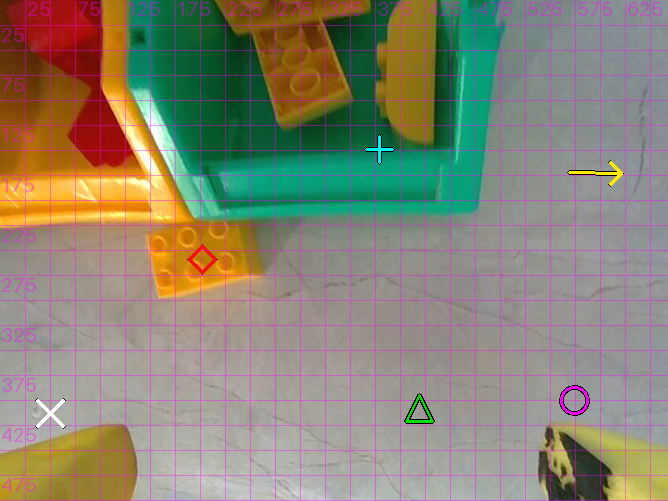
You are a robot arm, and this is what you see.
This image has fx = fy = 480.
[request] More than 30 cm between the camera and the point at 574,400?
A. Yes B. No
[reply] B
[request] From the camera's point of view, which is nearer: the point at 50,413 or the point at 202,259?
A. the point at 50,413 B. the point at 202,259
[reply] B
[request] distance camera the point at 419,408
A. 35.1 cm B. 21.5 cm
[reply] B
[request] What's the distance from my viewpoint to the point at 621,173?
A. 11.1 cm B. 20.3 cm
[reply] B
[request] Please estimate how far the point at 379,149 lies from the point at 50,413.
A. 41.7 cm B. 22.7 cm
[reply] B
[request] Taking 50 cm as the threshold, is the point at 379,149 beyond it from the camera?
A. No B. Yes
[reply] A
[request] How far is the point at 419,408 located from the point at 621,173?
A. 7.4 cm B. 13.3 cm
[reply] B
